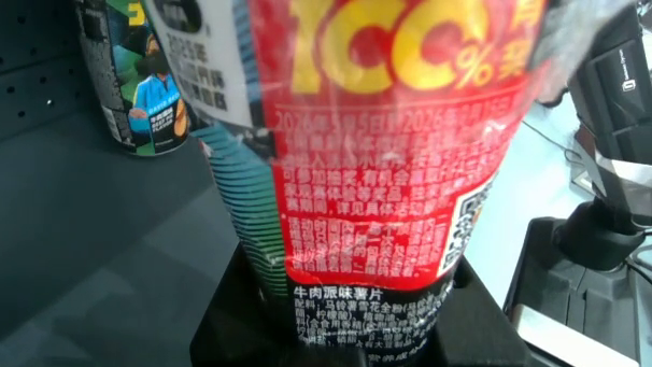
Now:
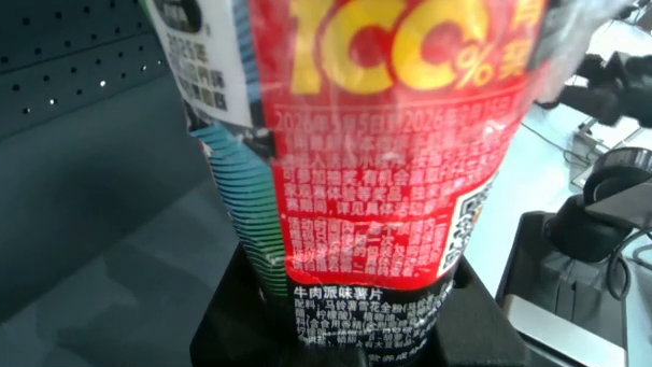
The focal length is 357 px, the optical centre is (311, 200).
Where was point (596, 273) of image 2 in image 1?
[607, 283]
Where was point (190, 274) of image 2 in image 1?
[197, 284]
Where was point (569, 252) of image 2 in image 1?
[579, 260]
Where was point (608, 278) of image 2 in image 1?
[619, 288]
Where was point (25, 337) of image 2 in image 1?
[25, 351]
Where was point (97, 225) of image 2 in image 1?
[101, 231]
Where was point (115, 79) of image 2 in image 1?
hidden
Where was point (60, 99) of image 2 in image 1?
[63, 98]
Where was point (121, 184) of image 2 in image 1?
[125, 188]
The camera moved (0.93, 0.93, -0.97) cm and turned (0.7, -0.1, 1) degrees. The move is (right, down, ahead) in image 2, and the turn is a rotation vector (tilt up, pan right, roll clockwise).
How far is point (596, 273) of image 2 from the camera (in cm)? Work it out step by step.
Match in image 1: (607, 283)
Lens distortion: small
Without the rotation = (607, 283) rotated by (-0.7, 0.1, -1) degrees = (610, 283)
Disparity in x = 610 - 596 = 14 px
Pixels from centre = 610 - 311 = 299 px
Depth = (focal length · move right - pixels from centre · move ahead) / disparity = (357 · 0.93 - 299 · (-0.97)) / 14 = (332.01 - (-290.03)) / 14 = 622.04 / 14 = 44.4 cm
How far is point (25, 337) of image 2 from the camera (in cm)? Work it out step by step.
Match in image 1: (25, 351)
Lens distortion: small
Without the rotation = (25, 351) rotated by (-0.7, 0.1, -1) degrees = (27, 361)
Disparity in y = 361 - 337 = 24 px
Pixels from centre = 361 - 200 = 161 px
Depth = (focal length · move down - pixels from centre · move ahead) / disparity = (357 · 0.93 - 161 · (-0.97)) / 24 = (332.01 - (-156.17)) / 24 = 488.18 / 24 = 20.3 cm
